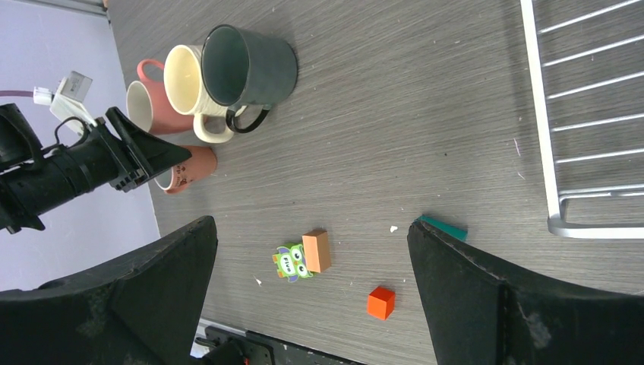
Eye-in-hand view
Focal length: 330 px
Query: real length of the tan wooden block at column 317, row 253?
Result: 5.5 cm
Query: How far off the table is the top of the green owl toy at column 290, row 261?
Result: 1.9 cm
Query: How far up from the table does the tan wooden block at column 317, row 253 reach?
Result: 2.5 cm
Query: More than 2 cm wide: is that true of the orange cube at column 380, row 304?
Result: yes
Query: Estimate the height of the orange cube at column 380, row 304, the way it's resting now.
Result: 2.6 cm
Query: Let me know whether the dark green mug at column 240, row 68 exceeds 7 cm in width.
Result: yes
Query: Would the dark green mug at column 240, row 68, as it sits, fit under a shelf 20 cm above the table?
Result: yes
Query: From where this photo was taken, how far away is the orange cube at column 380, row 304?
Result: 38.3 cm
